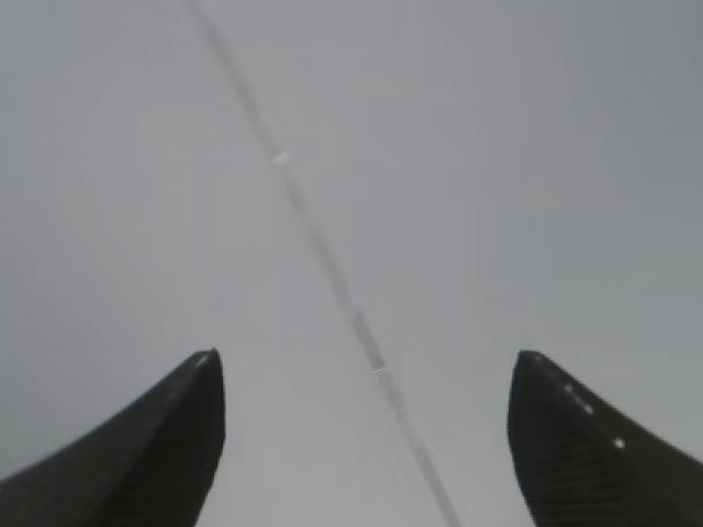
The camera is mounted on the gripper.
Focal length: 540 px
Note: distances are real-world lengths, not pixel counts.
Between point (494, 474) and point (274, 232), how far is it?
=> 26.2 cm
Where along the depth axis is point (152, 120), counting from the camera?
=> 40.8 cm
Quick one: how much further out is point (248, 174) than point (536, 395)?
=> 31.1 cm
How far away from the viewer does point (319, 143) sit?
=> 41.3 cm
